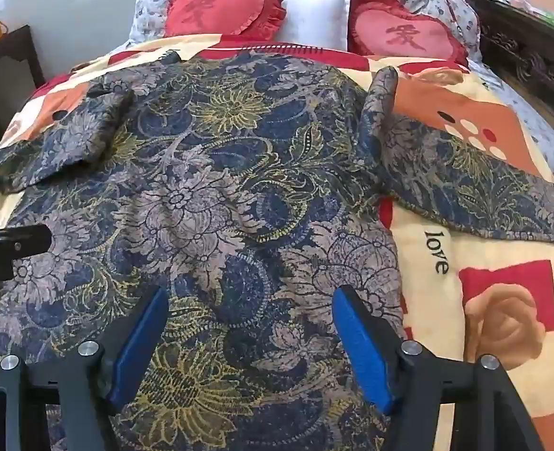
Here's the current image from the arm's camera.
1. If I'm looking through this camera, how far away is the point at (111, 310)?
19.4 cm
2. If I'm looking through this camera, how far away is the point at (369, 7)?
74.2 cm
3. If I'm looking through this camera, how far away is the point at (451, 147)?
31.9 cm
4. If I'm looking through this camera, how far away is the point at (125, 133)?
33.9 cm
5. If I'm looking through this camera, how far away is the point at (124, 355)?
7.0 cm
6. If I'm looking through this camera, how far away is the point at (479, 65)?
77.4 cm
